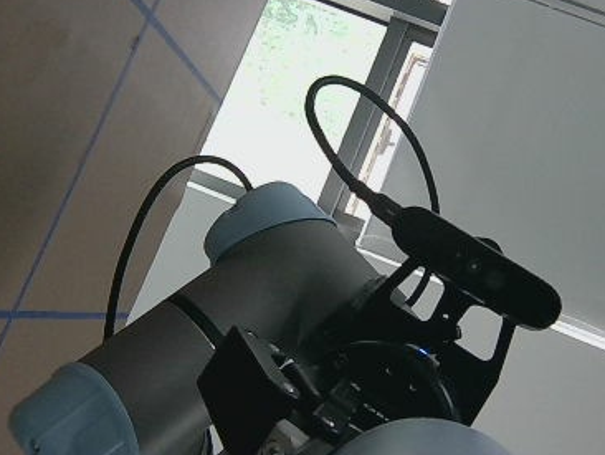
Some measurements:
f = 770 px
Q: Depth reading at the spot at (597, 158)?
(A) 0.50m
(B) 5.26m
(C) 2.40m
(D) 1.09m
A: (C) 2.40m
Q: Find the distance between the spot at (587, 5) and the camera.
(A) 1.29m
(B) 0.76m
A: (A) 1.29m
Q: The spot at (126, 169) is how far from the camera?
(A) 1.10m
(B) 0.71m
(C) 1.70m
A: (A) 1.10m
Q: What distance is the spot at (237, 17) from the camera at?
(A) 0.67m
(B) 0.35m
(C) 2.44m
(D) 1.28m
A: (D) 1.28m
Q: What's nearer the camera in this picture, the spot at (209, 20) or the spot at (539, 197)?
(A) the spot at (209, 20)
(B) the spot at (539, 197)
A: (A) the spot at (209, 20)
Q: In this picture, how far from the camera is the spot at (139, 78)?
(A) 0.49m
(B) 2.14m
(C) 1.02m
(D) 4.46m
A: (C) 1.02m
